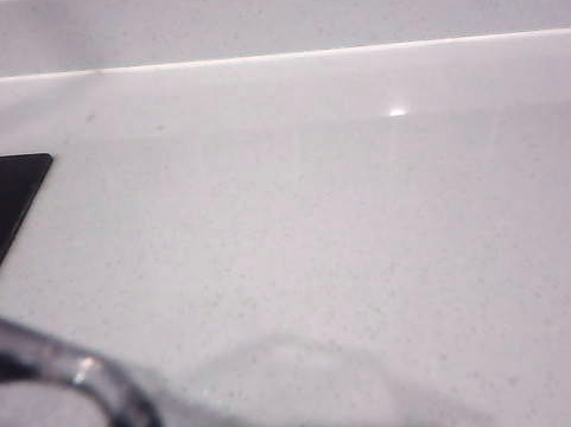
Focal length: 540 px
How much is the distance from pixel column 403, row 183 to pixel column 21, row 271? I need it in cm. 16.9 centimetres
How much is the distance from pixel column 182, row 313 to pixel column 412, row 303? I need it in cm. 8.2 centimetres
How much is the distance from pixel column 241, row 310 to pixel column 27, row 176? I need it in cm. 14.4 centimetres
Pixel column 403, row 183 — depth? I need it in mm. 251 millimetres
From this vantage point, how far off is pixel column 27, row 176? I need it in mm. 265 millimetres
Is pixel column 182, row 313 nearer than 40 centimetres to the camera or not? Yes
